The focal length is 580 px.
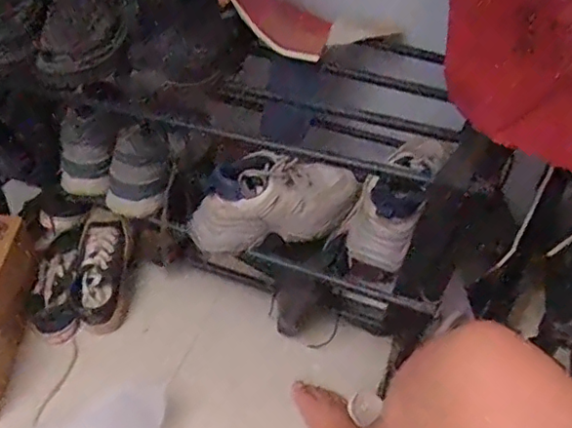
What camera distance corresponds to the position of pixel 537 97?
49.6 centimetres

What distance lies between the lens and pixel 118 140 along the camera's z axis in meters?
0.84

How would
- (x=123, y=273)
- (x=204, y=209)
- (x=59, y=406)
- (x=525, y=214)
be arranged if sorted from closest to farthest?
(x=525, y=214) < (x=204, y=209) < (x=59, y=406) < (x=123, y=273)

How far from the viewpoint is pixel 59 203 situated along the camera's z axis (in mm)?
1011

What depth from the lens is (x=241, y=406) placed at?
3.249ft

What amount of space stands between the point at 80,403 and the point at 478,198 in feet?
2.25

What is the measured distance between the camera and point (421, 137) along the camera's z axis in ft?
2.48

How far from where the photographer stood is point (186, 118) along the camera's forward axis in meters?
0.83

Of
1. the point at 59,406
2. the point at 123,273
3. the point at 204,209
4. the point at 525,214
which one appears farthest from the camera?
the point at 123,273

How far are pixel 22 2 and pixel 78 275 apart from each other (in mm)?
460

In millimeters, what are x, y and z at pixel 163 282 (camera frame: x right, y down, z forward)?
(-218, 122, 1025)

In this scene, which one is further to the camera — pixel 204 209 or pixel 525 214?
pixel 204 209

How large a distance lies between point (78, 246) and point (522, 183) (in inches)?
28.92

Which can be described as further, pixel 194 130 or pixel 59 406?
pixel 59 406

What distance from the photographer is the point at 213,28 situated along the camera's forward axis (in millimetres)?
801

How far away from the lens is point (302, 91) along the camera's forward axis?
0.82 metres

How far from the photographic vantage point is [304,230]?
836 millimetres

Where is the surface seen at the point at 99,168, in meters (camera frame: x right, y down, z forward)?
(-0.280, -0.069, 0.855)

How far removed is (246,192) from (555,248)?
0.41 meters

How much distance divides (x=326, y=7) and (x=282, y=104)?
6.83 inches

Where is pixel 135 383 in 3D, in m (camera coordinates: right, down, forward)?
(-0.251, 0.282, 0.957)

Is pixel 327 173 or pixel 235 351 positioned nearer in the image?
pixel 327 173

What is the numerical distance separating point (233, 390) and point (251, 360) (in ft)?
0.20
